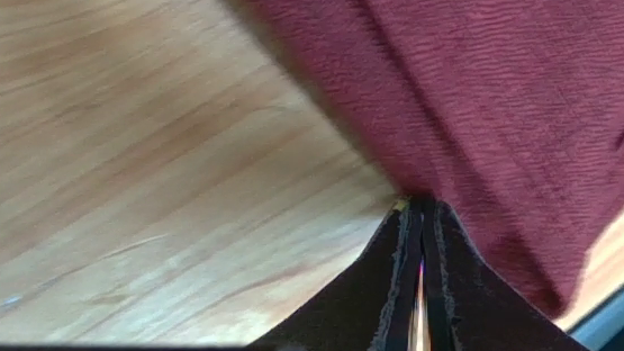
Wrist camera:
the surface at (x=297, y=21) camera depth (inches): 4.8
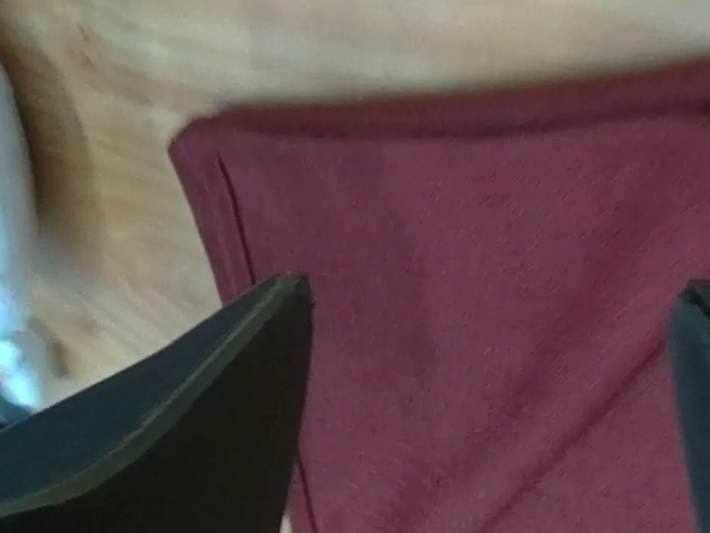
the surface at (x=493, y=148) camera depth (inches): 9.8
